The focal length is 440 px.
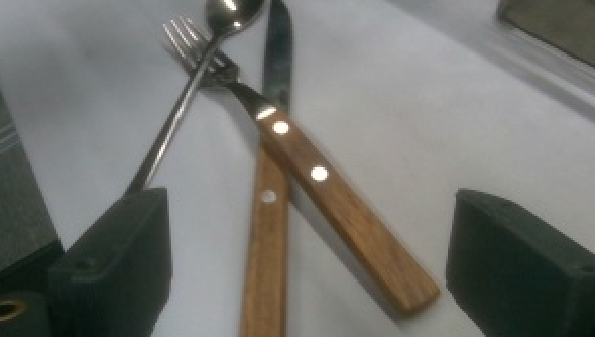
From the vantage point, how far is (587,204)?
173mm

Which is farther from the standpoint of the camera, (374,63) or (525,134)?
(374,63)

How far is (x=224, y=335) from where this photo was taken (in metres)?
0.157

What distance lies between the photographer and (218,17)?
0.844 ft

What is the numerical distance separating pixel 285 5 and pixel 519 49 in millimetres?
126

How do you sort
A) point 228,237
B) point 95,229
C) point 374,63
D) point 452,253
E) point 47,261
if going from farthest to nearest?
point 47,261 > point 374,63 > point 228,237 > point 452,253 > point 95,229

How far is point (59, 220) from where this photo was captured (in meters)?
0.194

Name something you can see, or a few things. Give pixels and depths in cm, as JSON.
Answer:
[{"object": "knife", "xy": [271, 237], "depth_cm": 16.7}]

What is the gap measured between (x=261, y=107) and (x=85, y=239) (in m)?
0.131

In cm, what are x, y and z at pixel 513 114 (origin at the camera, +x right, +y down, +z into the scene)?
(9.5, -2.4, 20.2)

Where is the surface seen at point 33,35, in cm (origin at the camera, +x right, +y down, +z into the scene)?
(-17.4, -8.8, 27.9)

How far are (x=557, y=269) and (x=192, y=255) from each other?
13.8cm

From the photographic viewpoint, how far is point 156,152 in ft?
0.692

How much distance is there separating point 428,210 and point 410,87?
0.224 feet

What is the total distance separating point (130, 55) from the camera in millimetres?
256

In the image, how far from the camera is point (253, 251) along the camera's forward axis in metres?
0.164

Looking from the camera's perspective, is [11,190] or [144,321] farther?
[11,190]

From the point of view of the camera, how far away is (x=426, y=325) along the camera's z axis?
15.2 cm
